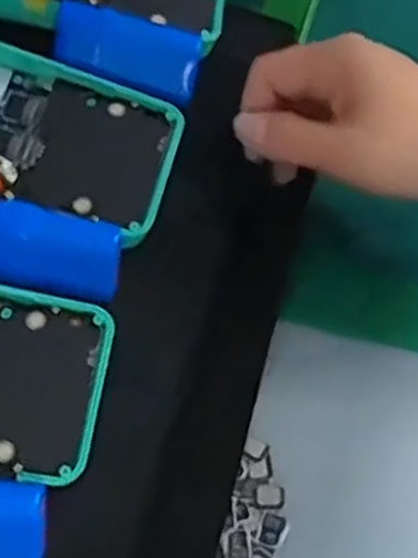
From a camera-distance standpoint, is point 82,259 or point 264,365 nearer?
point 82,259

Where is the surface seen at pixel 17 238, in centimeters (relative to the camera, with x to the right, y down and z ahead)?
(-7.6, -1.6, 31.1)

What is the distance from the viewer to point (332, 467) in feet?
1.162

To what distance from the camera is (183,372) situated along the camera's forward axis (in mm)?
359

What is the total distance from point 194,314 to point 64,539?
0.381 feet

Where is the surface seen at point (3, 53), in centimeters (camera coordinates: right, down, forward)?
(-9.1, -10.1, 35.2)

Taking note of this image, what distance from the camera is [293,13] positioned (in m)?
0.552

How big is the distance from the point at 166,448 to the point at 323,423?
77 millimetres

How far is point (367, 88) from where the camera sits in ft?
1.054

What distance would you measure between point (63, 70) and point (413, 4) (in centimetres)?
70.7

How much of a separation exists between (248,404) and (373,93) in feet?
0.507

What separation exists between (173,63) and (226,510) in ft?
0.693

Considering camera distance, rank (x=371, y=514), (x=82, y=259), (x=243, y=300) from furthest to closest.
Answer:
(x=243, y=300) → (x=371, y=514) → (x=82, y=259)

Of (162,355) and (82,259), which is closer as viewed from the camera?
(82,259)

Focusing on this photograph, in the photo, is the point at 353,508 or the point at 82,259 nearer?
the point at 82,259

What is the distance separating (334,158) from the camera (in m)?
0.333

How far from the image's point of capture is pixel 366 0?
93.0cm

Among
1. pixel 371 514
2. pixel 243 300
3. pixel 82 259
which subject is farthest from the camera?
pixel 243 300

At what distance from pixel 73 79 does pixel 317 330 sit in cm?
16.8

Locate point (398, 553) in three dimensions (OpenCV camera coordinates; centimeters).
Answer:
(8.6, 12.4, 33.3)

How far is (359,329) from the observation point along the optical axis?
15.03 inches

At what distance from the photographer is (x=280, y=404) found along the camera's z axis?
36.7cm

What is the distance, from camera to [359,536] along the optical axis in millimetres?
339
